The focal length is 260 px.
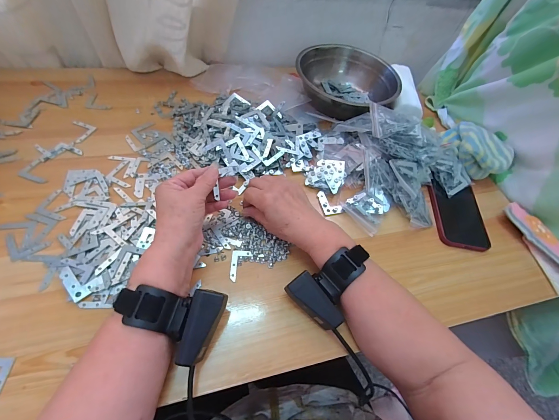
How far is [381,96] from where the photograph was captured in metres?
0.57

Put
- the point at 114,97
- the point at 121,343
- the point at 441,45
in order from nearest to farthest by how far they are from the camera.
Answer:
the point at 121,343
the point at 114,97
the point at 441,45

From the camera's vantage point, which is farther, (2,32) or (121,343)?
(2,32)

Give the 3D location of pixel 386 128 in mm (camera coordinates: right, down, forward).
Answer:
(170, -129, 415)

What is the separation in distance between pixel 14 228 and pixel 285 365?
0.39m

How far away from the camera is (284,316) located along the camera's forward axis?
1.033 feet

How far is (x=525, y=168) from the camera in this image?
1.540 feet

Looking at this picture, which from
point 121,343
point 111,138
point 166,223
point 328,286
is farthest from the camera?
point 111,138

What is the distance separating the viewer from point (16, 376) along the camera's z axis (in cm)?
25.8

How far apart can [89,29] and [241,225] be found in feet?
1.56

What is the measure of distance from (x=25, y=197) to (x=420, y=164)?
0.60 meters

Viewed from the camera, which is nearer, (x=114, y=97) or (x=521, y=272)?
(x=521, y=272)

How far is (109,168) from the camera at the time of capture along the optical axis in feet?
1.35

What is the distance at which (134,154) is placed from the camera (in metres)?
0.43

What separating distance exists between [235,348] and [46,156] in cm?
41.3

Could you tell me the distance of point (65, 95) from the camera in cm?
49.6

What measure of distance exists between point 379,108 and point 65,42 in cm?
64.3

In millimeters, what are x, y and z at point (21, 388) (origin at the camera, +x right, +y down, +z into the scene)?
(-251, 174, 254)

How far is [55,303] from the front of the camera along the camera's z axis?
0.980ft

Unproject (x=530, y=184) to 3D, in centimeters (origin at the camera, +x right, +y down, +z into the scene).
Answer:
(44.4, -4.6, 46.1)

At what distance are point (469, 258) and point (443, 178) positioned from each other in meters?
0.14

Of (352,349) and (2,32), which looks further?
(2,32)

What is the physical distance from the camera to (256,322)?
0.31 m
